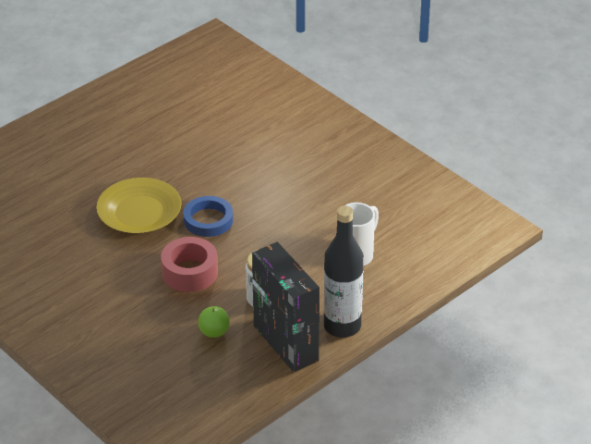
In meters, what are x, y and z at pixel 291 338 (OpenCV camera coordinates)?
(-0.008, 0.222, 3.287)

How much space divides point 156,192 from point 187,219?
129 mm

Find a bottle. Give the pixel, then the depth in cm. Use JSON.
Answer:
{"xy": [343, 279], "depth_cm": 330.9}

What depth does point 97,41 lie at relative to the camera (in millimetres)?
5246

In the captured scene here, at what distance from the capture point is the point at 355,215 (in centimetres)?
356.7

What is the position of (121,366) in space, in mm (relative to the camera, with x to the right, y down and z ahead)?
(-340, 283, 3354)

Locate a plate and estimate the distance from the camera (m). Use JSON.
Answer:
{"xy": [138, 204], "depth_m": 3.711}

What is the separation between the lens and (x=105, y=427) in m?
3.235

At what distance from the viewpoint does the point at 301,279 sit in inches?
127.79

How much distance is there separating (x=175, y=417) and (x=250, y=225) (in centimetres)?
56.5

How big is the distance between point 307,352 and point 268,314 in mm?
107

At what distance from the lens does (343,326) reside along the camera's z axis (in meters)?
3.393

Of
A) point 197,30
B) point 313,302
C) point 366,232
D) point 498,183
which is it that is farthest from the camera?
point 498,183

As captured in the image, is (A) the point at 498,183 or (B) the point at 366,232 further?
(A) the point at 498,183

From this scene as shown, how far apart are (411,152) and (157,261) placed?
656 mm

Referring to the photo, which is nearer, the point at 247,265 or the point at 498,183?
the point at 247,265

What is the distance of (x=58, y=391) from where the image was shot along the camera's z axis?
10.844 feet

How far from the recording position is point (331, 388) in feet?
13.641

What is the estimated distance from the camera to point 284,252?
3.304 meters
